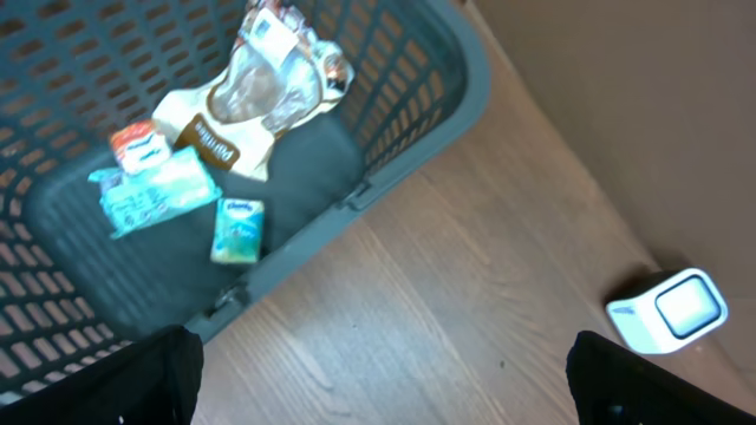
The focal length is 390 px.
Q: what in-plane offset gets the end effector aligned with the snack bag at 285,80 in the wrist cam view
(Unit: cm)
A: 10.4 left, 1.8 up
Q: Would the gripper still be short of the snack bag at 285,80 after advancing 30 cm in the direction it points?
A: yes
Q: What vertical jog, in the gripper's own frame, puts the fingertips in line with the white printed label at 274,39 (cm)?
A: 5.9 up
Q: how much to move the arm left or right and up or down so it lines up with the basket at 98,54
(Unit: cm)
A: 25.8 left, 5.0 up
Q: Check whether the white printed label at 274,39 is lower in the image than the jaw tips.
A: no
